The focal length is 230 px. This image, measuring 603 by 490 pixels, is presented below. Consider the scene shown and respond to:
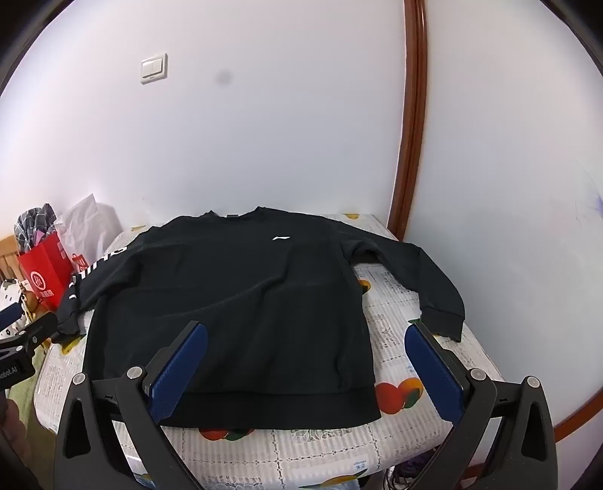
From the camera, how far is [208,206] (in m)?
0.677

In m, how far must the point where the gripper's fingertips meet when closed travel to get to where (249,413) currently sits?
0.208

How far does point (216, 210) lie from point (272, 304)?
17.30 inches

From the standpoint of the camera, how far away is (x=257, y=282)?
449mm

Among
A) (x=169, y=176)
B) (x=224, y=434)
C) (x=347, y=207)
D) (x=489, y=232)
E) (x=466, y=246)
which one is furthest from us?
(x=347, y=207)

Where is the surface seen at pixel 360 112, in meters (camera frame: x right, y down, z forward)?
(0.165, -0.435, 0.599)

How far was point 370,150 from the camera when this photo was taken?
2.195 feet

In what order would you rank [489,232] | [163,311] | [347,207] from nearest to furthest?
[163,311], [489,232], [347,207]

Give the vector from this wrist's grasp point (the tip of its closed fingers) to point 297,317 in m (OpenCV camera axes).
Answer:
(-0.015, 0.065, 0.238)

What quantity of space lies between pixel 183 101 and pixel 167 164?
7.89 inches

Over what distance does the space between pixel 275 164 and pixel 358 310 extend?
1.619 ft

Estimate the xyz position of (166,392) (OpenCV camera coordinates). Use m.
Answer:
(-0.051, 0.050, 0.062)

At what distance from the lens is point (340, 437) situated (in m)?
0.220

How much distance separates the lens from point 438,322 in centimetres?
36.6

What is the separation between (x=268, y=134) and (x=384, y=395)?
2.205 feet

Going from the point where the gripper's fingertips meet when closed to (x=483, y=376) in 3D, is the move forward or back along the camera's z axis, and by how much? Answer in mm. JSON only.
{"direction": "back", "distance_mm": 74}

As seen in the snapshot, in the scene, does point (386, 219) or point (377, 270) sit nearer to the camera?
point (377, 270)

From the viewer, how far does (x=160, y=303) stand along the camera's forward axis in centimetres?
37.9

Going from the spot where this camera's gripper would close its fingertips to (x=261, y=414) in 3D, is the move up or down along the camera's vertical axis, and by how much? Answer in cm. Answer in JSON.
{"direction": "down", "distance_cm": 16.3}

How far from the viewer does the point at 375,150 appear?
0.670 meters

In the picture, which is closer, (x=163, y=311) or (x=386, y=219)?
(x=163, y=311)

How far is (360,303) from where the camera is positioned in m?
0.368

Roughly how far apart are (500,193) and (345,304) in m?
0.428

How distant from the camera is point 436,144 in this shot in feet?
1.805

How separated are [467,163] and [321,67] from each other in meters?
0.481

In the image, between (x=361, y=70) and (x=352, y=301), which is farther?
(x=361, y=70)

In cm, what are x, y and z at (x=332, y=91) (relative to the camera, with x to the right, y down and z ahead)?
(7.8, -48.0, 55.4)
